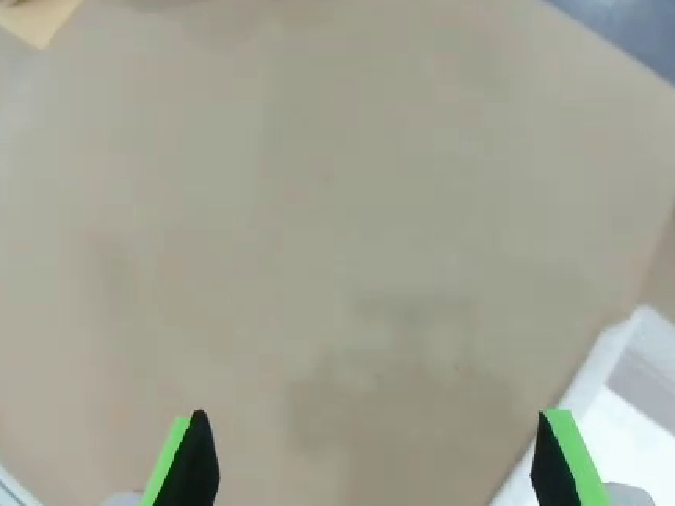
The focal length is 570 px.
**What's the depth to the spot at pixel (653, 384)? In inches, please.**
15.1 in

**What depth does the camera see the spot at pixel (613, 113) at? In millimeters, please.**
420 mm

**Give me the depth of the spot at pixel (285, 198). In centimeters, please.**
42.9 cm

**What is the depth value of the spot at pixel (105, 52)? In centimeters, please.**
46.2 cm

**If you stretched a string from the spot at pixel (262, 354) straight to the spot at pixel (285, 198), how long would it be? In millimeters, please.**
118 mm

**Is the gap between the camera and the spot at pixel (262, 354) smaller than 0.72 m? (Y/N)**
Y

